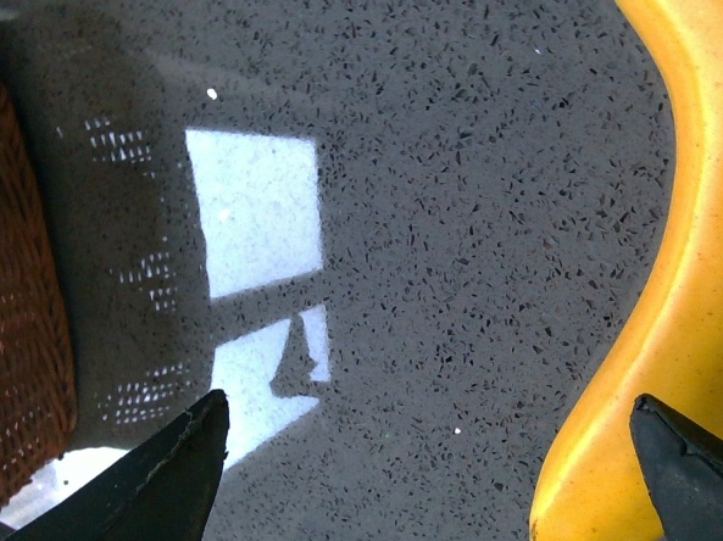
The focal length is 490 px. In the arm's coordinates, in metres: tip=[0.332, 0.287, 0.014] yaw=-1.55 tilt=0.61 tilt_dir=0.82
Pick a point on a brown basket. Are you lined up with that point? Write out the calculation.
Brown basket: pixel (37, 358)
Where the gripper would land if it went straight down: (506, 346)
Offset right in the image ≈ -0.222 m
Offset up in the image ≈ -0.025 m
Image right, in the arm's axes = (cos(yaw), sin(yaw)) = (cos(-1.55), sin(-1.55)) = (0.021, -1.000)
Image up, in the arm's axes = (-sin(yaw), cos(yaw)) = (1.000, 0.021)
Move = offset right × image right + offset up × image up = -0.222 × (0.021, -1.000) + (-0.025) × (1.000, 0.021) = (-0.030, 0.221) m
Target = tip + move = (0.332, 0.287) + (-0.030, 0.221) = (0.302, 0.508) m
Distance to move = √((-0.030)² + 0.221²) = 0.223 m
Lined up (within 0.02 m)? 0.223 ≥ 0.02, so no
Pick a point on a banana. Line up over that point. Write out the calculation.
Banana: pixel (698, 346)
Where the gripper would land if it went straight down: (506, 346)
Offset right in the image ≈ 0.050 m
Offset up in the image ≈ 0.012 m
Image right, in the arm's axes = (cos(yaw), sin(yaw)) = (cos(-1.55), sin(-1.55)) = (0.021, -1.000)
Image up, in the arm's axes = (-sin(yaw), cos(yaw)) = (1.000, 0.021)
Move = offset right × image right + offset up × image up = 0.050 × (0.021, -1.000) + 0.012 × (1.000, 0.021) = (0.013, -0.050) m
Target = tip + move = (0.332, 0.287) + (0.013, -0.050) = (0.345, 0.237) m
Distance to move = √(0.013² + (-0.050)²) = 0.052 m
Already lined up (within 0.02 m)? 0.052 ≥ 0.02, so no
